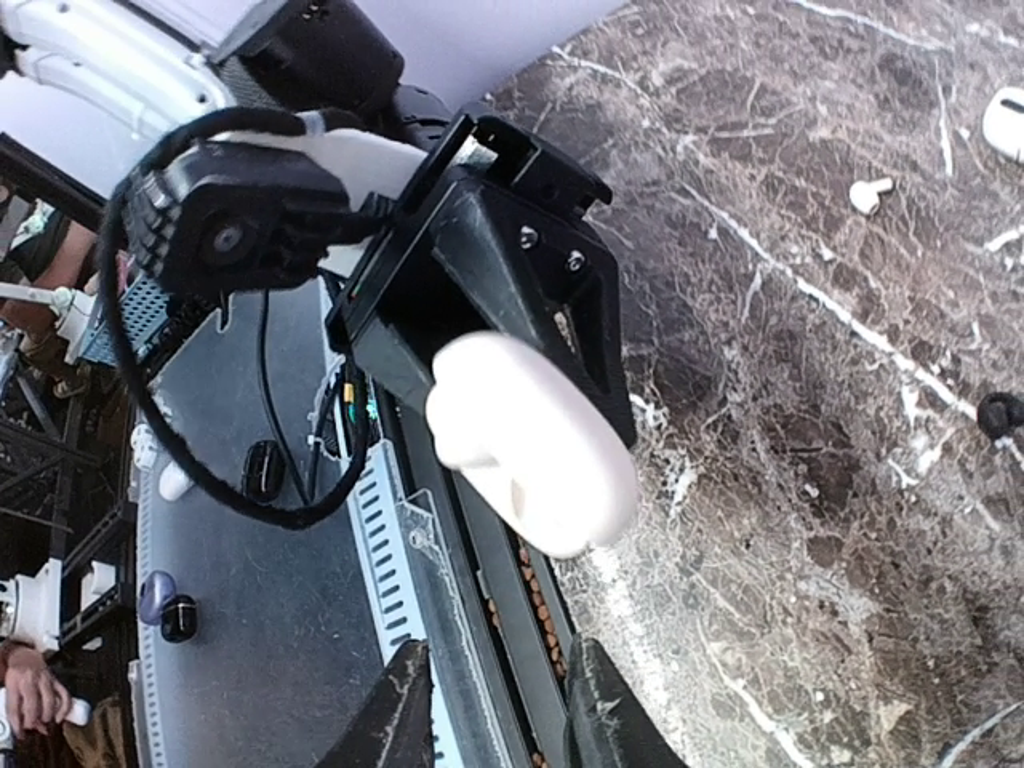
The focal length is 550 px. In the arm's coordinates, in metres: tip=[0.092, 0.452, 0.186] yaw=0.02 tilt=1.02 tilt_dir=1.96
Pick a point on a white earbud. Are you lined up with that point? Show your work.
White earbud: pixel (866, 192)
Where the gripper would land if lowered vertically: (690, 642)
Gap right in the image ≈ 0.146 m
Gap up in the image ≈ 0.215 m
Image right, in the arm's axes = (cos(yaw), sin(yaw)) = (cos(0.02), sin(0.02)) = (1.000, 0.020)
Image up, in the arm's axes = (-sin(yaw), cos(yaw)) = (-0.020, 1.000)
Move = gap right × image right + gap up × image up = 0.146 × (1.000, 0.020) + 0.215 × (-0.020, 1.000) = (0.142, 0.218) m
Goal = tip + move = (0.092, 0.452) + (0.142, 0.218) = (0.234, 0.670) m
Length of the move = √(0.142² + 0.218²) = 0.260 m
Lined up (within 0.02 m)? 0.260 ≥ 0.02, so no
